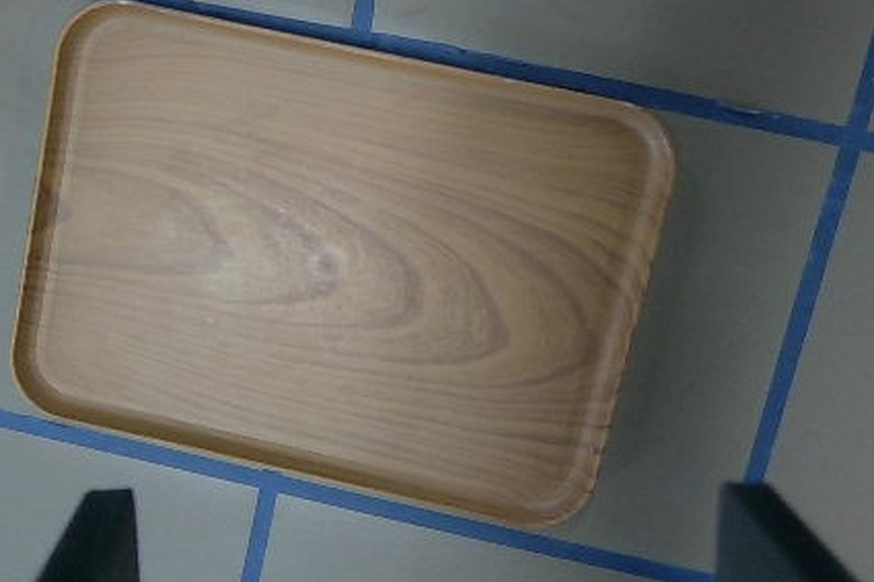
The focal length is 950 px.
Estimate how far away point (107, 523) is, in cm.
13.4
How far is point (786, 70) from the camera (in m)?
0.45
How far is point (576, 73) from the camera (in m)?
0.46
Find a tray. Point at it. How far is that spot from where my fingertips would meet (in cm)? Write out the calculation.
Where the fingertips would meet: at (420, 509), depth ≈ 16.0 cm
Tray: at (344, 266), depth ≈ 48.3 cm
Forward = object depth - fingertip depth = 48.3 - 16.0 = 32.3 cm
Right of the fingertips ≈ -1.5 cm
Down from the fingertips ≈ -0.6 cm
Total distance = √(forward² + right² + down²) = √(32.3² + (-1.5)² + (-0.6)²) = 32.3 cm
